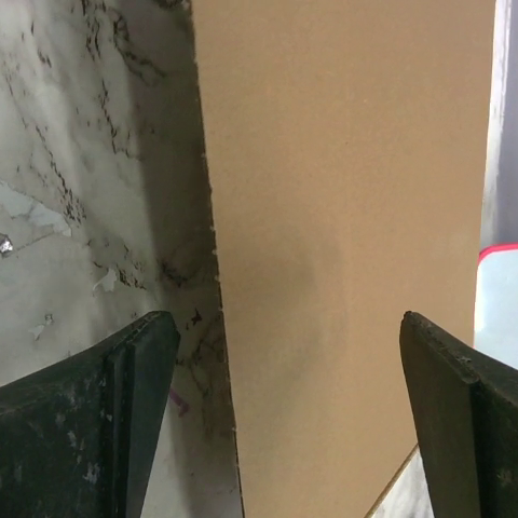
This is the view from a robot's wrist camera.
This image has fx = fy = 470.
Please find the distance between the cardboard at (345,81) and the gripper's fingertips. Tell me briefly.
The cardboard lies roughly 8.5 cm from the fingertips.

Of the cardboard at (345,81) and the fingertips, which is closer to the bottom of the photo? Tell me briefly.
The fingertips are nearer the bottom of the photo than the cardboard at (345,81).

